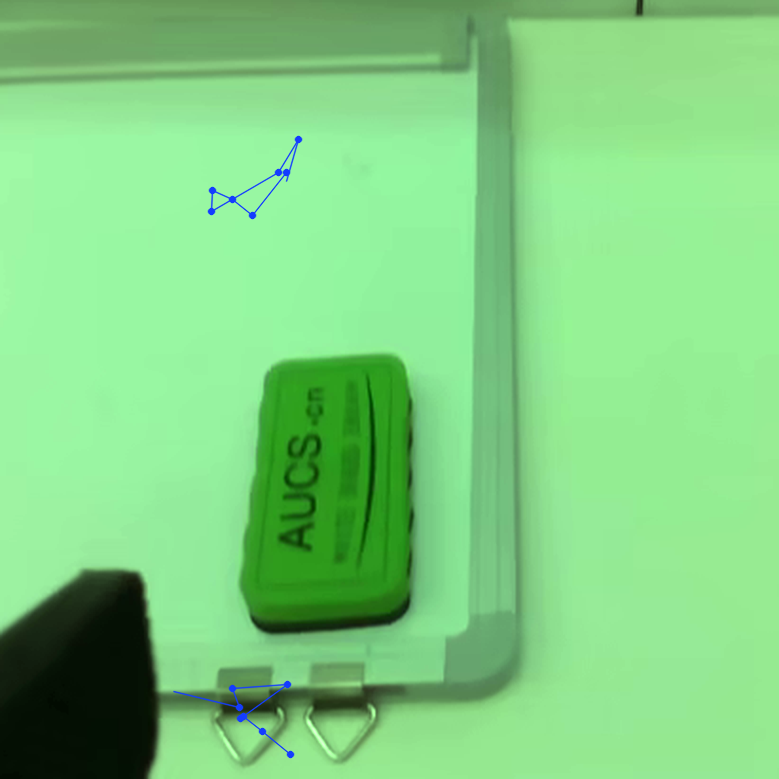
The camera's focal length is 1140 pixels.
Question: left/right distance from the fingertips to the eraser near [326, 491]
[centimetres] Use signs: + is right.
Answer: -7.0

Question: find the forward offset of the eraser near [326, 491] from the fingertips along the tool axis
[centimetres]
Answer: 26.3

